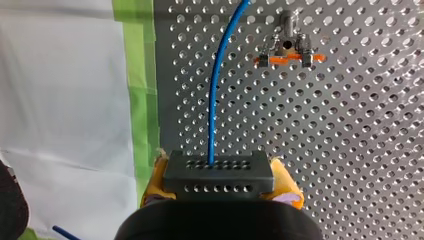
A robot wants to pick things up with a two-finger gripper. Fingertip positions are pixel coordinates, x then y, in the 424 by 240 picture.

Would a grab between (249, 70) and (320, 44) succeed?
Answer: Yes

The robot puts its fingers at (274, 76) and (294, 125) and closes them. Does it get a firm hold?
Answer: No

